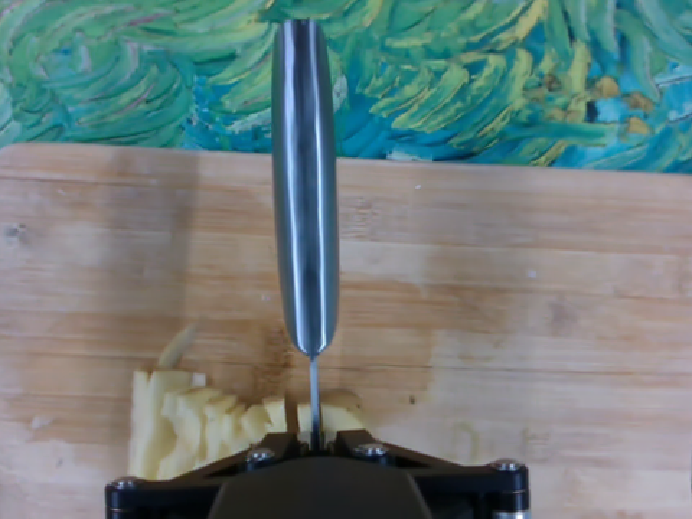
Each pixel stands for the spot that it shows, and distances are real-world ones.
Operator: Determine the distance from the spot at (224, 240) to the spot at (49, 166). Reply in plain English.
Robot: Roughly 0.087 m in a straight line.
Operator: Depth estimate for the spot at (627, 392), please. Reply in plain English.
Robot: About 0.320 m.
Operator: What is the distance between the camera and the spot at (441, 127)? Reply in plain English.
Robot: Depth: 0.328 m.
